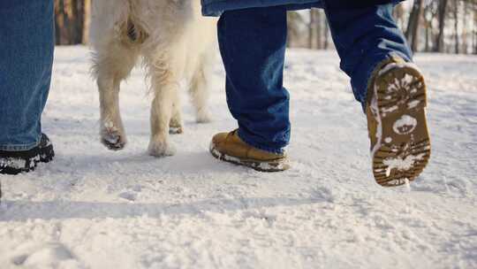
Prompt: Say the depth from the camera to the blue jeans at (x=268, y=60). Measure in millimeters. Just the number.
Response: 1766

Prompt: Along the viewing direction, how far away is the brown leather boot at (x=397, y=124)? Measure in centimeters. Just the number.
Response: 142.6

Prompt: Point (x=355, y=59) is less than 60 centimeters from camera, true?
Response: no

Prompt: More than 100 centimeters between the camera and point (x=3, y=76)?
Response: yes

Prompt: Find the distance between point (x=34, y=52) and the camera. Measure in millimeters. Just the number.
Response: 1712

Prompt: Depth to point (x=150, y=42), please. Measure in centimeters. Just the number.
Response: 183.2

